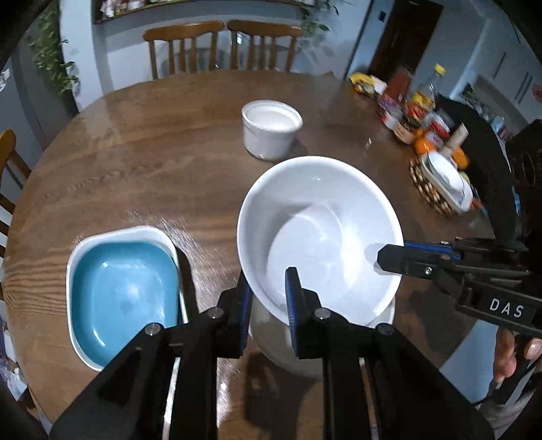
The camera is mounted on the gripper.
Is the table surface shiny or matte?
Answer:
Shiny, with light reflections.
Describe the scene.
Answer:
A black gripper reaches over a brown wooden table toward a large white round container. A blue dish with a white rim sits on the left and a small white cup stands farther back. Wooden chairs, bottles and other items are around the far side of the table.
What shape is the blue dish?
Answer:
It is a rounded rectangle, close to an oval.
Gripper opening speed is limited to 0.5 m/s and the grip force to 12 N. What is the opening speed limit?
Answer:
0.5 m/s
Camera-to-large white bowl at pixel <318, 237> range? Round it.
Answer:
About 17 centimeters.
